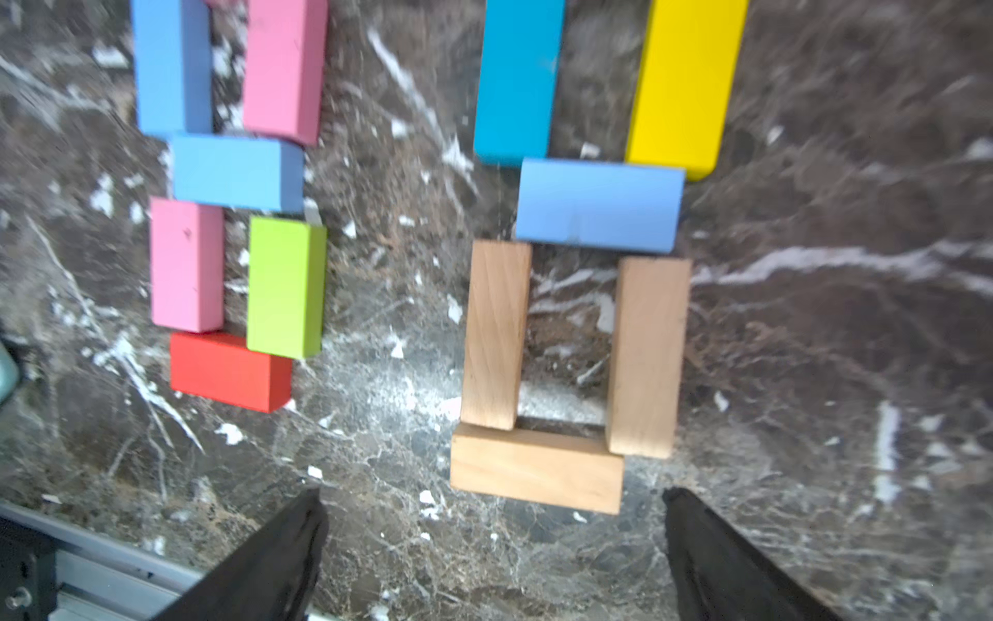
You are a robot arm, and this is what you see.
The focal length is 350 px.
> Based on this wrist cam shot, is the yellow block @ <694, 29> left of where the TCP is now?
Nope.
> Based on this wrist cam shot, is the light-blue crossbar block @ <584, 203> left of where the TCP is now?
Nope.
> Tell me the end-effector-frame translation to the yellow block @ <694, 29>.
Right by 6.9 cm, up by 11.6 cm, forward by 8.8 cm.
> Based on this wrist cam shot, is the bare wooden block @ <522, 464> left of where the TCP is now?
Nope.
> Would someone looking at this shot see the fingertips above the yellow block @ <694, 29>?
Nope.
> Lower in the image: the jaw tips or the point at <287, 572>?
The point at <287, 572>.
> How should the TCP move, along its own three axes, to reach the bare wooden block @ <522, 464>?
Right by 1.2 cm, down by 3.5 cm, forward by 4.5 cm.
